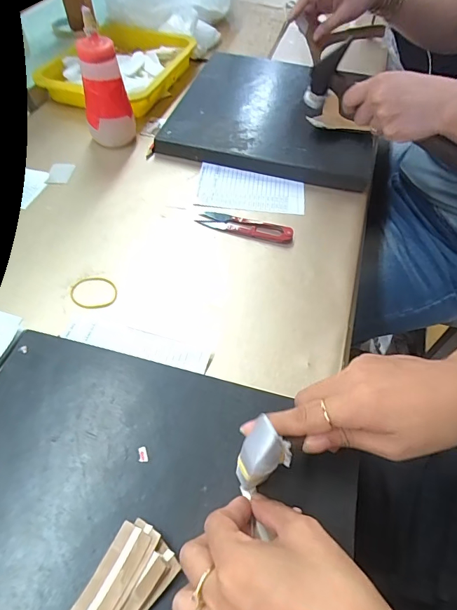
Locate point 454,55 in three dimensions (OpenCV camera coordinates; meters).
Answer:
(0.400, -0.442, 0.693)

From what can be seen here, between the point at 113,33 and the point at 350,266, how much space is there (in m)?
0.626

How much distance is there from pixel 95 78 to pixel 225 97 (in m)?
0.207

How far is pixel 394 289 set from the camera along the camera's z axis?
60.7cm

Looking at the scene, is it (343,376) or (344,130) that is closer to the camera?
(343,376)

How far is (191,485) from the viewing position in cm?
28.8

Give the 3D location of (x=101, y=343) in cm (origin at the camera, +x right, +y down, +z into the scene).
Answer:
(-12.2, 3.7, 37.5)

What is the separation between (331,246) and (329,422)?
0.890ft

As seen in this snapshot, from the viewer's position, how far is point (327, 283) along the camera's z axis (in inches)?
17.07

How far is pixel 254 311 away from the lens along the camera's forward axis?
1.333 feet

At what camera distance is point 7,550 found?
260mm

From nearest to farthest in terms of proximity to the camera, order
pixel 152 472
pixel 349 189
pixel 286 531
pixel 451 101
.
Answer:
1. pixel 286 531
2. pixel 152 472
3. pixel 451 101
4. pixel 349 189

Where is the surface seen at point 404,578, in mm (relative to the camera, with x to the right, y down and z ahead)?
(165, 256, 366)

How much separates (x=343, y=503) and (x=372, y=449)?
61mm

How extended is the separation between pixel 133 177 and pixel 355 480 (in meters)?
0.445

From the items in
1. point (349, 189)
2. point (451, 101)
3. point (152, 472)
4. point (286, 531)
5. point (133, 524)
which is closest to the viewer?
point (286, 531)

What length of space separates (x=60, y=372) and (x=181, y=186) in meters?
0.294

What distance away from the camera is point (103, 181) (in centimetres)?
52.2

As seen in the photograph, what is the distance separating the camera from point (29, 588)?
0.249 metres

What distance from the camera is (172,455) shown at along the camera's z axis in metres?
0.300

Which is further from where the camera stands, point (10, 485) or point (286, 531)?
point (10, 485)

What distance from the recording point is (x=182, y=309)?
40.5cm

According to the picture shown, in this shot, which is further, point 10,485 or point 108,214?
point 108,214
